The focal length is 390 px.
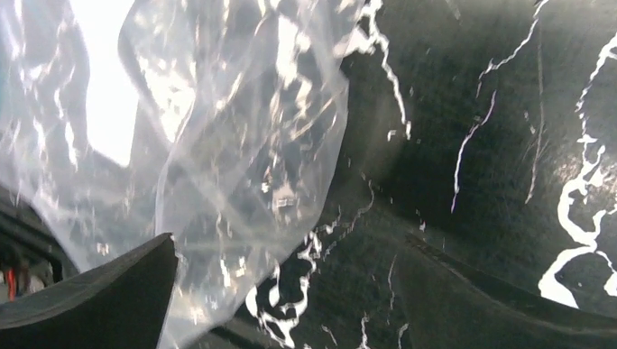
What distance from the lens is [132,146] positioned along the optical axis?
0.249 m

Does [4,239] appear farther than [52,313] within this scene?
Yes

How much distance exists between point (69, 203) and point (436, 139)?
27.7 centimetres

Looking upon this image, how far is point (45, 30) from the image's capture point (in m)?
0.245

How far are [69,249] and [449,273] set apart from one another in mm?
330

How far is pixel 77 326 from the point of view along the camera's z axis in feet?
0.251

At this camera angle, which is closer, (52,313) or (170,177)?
(52,313)

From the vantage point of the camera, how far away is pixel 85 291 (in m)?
0.085

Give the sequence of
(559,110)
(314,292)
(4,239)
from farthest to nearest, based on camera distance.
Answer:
(4,239) > (314,292) > (559,110)

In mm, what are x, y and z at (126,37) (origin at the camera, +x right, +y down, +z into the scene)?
(-104, -78, 221)

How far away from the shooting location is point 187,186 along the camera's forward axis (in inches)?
9.48

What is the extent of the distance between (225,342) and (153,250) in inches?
7.36

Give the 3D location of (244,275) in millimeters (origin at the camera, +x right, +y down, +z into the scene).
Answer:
(-41, 65, 246)

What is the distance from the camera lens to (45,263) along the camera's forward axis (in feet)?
1.127

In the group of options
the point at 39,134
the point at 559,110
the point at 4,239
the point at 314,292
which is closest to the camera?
the point at 559,110

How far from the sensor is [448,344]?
3.94 inches

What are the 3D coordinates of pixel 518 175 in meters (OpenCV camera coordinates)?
(0.086, 0.001, 0.164)

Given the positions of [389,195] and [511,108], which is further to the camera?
[389,195]

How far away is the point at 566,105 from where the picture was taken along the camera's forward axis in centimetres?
14.9

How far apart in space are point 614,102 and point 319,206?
12.8cm

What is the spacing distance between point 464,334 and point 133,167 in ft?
0.746

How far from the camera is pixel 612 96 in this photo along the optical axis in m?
0.143

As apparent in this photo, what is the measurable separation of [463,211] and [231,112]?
12.5 cm
